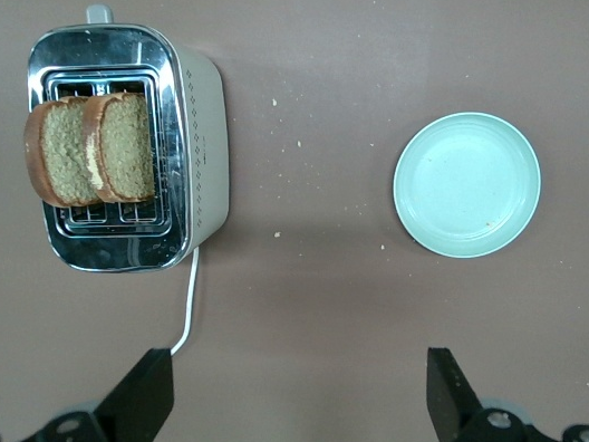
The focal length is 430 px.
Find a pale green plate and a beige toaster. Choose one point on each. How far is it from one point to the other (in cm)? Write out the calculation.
Pale green plate: pixel (466, 184), depth: about 59.8 cm
Beige toaster: pixel (201, 144), depth: about 47.5 cm
Offset across the image: about 33.4 cm
Depth offset = 59.8 - 47.5 = 12.3 cm
Total distance = sqrt(offset across the image^2 + depth offset^2) = sqrt(33.4^2 + 12.3^2) = 35.6 cm
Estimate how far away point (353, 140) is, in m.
0.60
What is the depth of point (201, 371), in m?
0.66
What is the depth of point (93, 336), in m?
0.65
